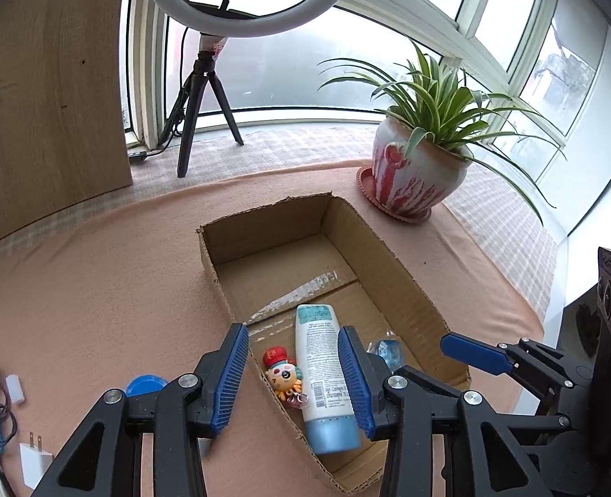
[INFO] 3D distance between point <432, 290> and point <481, 351>: 20.6 cm
[INFO] point <394, 261> range from camera: 26.4 cm
[INFO] point <175, 135> or point <432, 290> nearer camera: Point <432, 290>
[INFO] point-to-point distance point <175, 135>–point <83, 131>: 21.0 cm
[INFO] point <495, 269> camera distance: 41.5 cm
